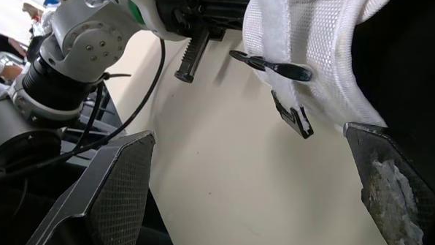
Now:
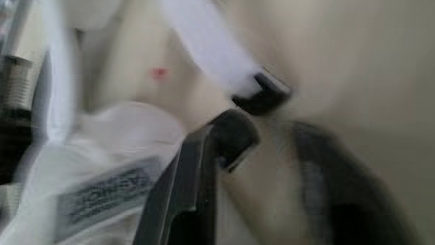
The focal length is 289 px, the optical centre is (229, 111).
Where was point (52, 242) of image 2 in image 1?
out of view
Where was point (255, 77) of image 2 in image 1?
moved
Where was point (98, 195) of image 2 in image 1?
out of view
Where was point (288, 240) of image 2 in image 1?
out of view
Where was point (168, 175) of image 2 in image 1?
on the gripper
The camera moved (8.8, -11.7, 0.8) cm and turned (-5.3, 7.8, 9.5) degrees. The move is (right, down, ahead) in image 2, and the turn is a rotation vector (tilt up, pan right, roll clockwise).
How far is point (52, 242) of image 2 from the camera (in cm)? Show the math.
Match in image 1: out of view, so can't triangulate
Depth by eye ≈ 8.4 cm
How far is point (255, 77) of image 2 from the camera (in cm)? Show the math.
Match in image 1: it moved, so can't triangulate
Depth by eye ≈ 10.0 cm
